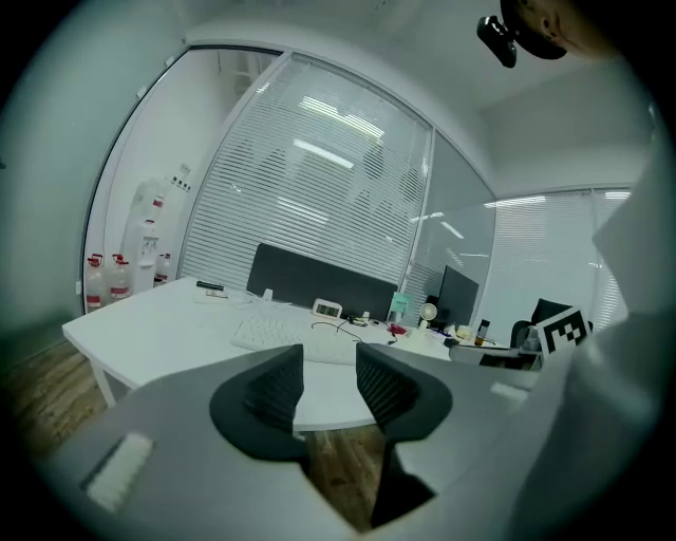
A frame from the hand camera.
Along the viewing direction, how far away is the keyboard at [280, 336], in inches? Its depth is about 16.1 inches.
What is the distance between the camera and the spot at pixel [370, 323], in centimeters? I'd say 85.8 centimeters.
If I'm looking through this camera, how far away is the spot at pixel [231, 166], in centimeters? Around 62.6 centimeters.
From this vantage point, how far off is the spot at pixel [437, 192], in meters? It's roughly 1.050 meters from the lens.
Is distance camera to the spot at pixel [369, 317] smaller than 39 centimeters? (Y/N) N
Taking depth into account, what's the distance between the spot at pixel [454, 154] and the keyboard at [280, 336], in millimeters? Roughly 1930 millimeters.
